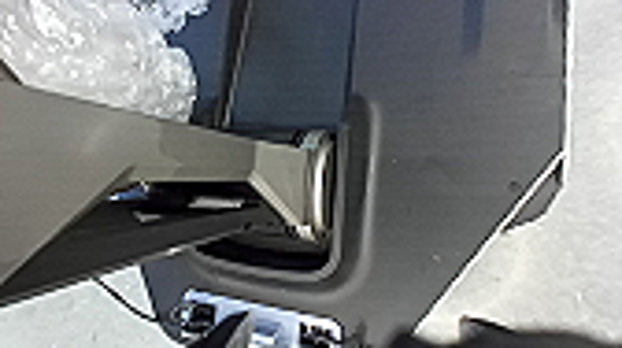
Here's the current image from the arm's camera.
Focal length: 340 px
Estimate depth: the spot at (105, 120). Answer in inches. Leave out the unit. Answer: 5.5
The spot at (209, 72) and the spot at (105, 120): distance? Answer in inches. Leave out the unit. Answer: 14.1
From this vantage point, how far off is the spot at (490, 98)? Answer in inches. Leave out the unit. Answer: 14.9
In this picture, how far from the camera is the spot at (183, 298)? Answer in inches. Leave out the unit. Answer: 18.6
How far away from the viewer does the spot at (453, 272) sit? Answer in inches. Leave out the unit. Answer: 14.2
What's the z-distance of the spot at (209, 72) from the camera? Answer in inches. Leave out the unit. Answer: 18.6
